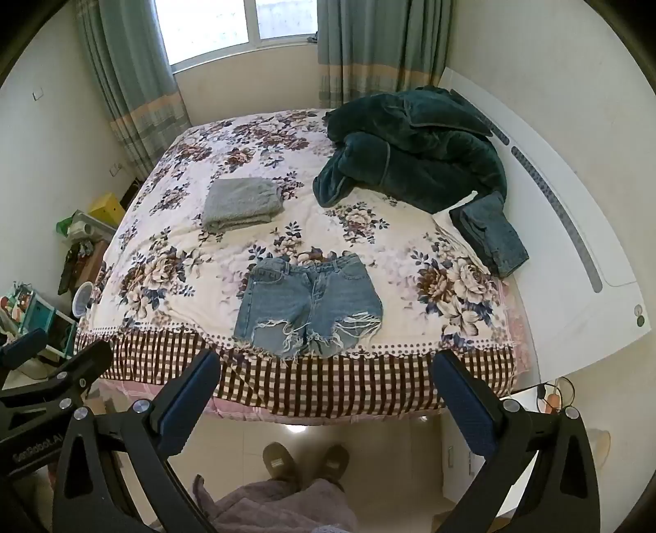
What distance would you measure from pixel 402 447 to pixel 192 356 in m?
1.012

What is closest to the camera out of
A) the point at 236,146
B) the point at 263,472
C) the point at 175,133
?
the point at 263,472

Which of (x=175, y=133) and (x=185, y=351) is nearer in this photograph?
(x=185, y=351)

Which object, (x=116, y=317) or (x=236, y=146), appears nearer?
(x=116, y=317)

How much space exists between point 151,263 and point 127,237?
35.9 cm

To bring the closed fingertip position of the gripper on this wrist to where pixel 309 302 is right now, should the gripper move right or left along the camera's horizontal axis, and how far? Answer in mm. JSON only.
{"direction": "left", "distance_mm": 45}

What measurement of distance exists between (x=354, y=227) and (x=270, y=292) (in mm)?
423

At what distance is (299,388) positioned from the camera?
0.689m

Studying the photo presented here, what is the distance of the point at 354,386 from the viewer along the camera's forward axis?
2.263ft

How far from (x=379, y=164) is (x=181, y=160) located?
1275 millimetres

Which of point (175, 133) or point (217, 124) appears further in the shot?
point (175, 133)

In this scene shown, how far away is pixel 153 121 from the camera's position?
156.8 cm

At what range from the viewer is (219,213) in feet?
3.130

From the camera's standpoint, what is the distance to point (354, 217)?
1.022 meters

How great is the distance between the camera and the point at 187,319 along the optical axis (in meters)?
0.801

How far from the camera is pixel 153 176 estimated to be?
134.5cm

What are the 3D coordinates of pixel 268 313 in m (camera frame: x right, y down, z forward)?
(-0.177, 0.111, 0.806)

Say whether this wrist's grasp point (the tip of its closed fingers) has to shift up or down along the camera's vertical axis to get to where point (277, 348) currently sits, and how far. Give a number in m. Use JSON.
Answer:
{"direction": "down", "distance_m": 0.173}

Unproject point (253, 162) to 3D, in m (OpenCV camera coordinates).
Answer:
(-0.378, -0.640, 1.242)

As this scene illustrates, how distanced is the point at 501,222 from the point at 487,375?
62.7 centimetres

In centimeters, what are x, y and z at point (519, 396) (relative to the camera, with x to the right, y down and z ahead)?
(71.5, 42.5, 64.0)

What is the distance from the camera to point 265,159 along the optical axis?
124.7cm

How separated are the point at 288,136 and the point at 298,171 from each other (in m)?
0.387

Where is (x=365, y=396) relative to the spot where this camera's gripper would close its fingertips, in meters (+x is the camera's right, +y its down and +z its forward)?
(0.121, 0.303, 0.546)

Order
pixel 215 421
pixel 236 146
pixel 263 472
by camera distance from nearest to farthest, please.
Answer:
pixel 263 472
pixel 215 421
pixel 236 146

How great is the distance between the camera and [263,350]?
2.454 ft

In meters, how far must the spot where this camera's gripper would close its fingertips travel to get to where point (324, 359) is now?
0.636
